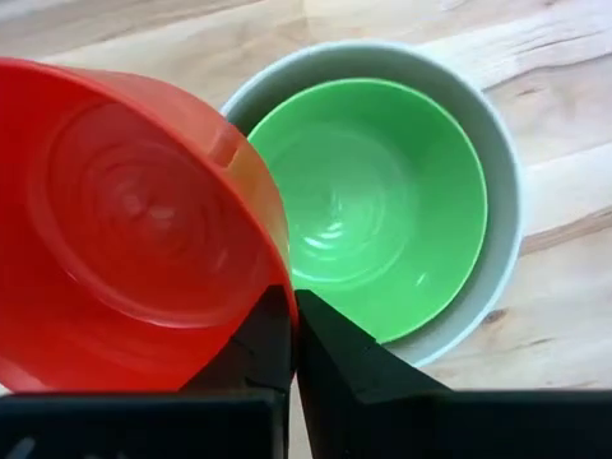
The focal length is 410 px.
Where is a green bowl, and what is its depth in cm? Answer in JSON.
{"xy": [366, 151], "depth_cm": 22.4}
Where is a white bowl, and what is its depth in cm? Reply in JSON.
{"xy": [323, 63], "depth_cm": 17.3}
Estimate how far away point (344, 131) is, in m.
0.219
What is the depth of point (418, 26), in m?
0.242
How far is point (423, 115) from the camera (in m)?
0.190
